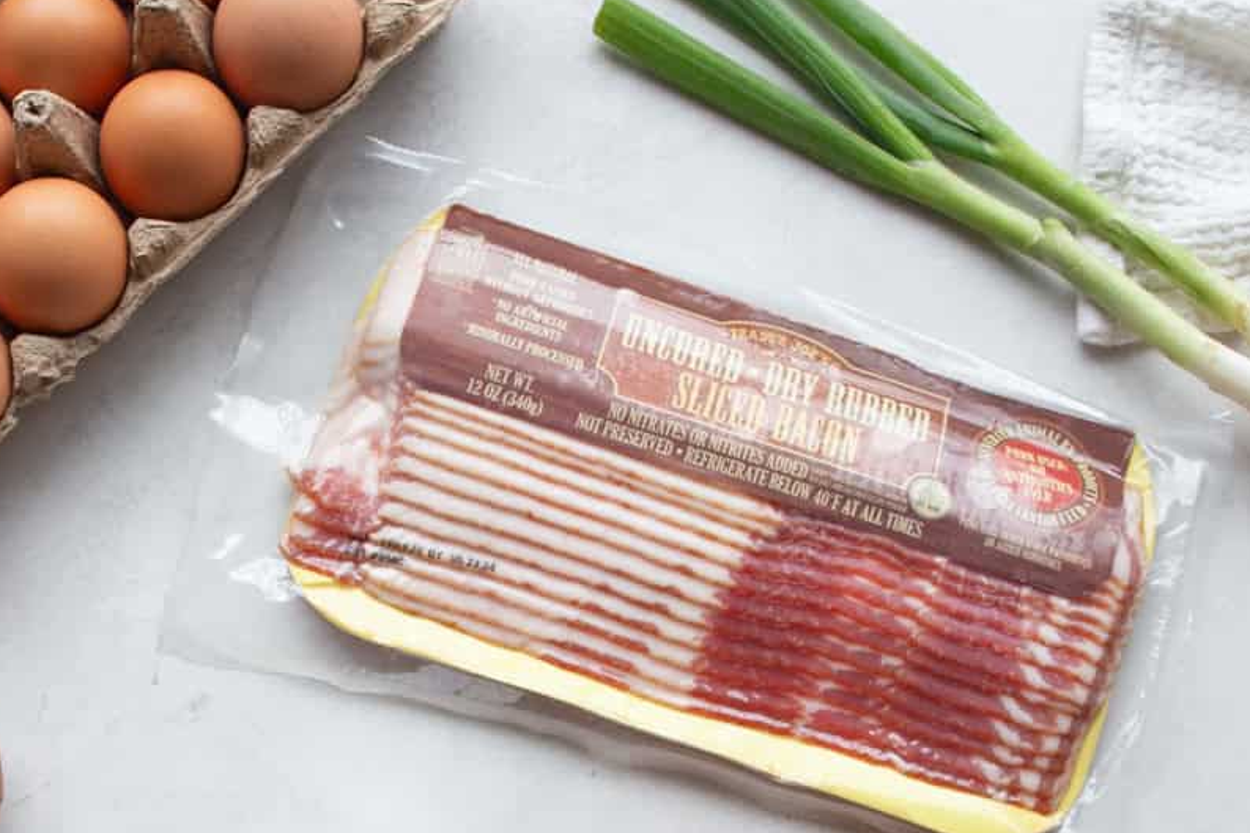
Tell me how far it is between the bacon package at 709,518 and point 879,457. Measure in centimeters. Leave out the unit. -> 5.5
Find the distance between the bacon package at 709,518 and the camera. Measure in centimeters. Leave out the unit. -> 71.7
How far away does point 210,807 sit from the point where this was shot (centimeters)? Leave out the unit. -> 72.3
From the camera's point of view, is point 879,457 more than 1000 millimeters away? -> No
